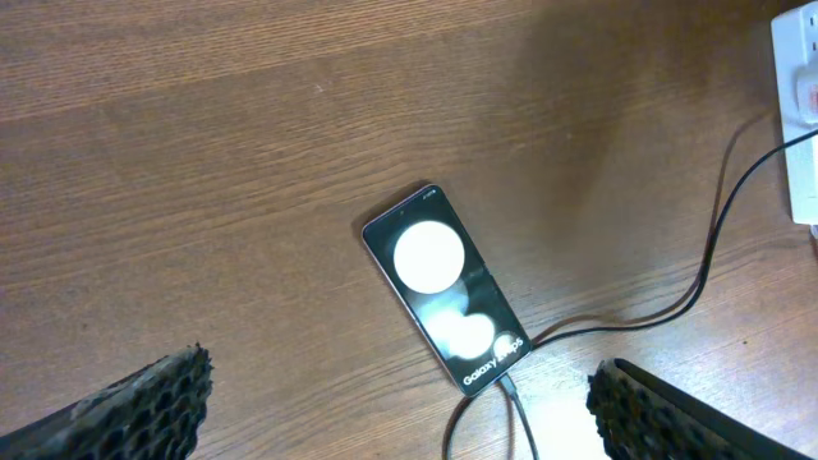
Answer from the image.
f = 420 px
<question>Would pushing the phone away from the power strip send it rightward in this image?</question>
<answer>no</answer>
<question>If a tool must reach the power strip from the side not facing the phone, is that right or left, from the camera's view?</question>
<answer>right</answer>
